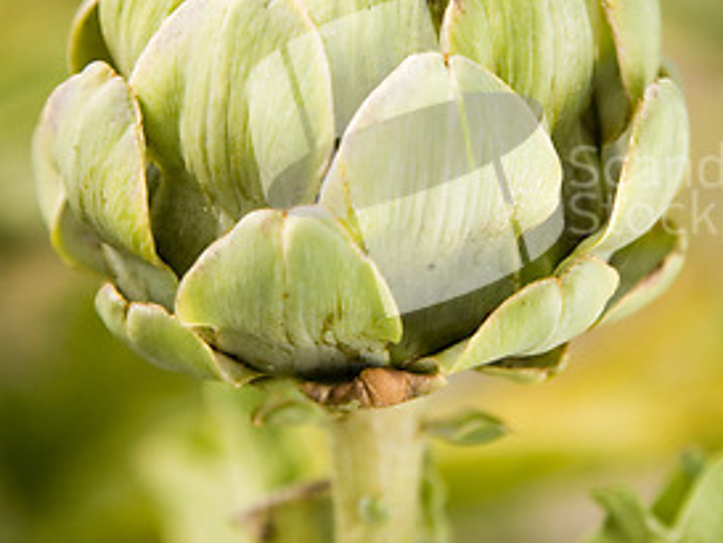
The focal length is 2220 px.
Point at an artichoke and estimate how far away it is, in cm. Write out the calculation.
Pixel: (364, 115)
Edges: (35, 152), (671, 78)
Size in the image = sqrt((671 - 35)**2 + (152 - 78)**2) = 640 px
Actual size ~ 9.8 cm
Depth = focal length * actual size / size in the image = 2220 * 9.8 / 640 = 34.0 cm
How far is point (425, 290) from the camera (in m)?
0.34
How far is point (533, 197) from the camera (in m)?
0.34
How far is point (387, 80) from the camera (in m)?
0.34
